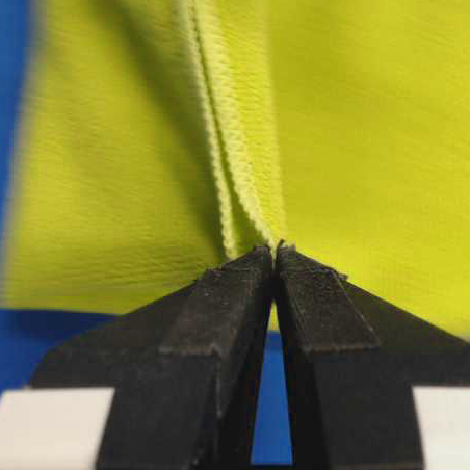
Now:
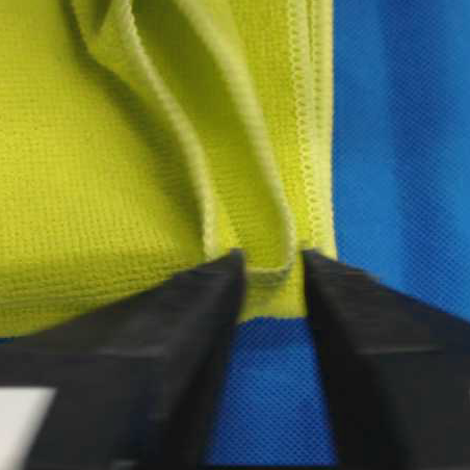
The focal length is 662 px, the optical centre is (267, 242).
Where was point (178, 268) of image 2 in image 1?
moved
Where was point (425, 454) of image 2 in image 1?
on the gripper
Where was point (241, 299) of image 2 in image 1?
on the gripper
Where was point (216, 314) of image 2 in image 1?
on the gripper
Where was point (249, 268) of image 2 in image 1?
moved
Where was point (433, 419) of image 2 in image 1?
on the gripper
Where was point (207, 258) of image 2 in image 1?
moved
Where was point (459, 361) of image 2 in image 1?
on the gripper
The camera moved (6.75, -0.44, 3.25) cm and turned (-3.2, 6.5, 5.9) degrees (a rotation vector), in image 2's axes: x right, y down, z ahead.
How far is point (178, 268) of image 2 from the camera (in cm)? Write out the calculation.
In image 1: it moved, so can't triangulate
Depth ≈ 13.8 cm
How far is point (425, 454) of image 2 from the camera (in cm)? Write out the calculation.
In image 1: it moves with the camera, so can't triangulate
Depth ≈ 7.7 cm
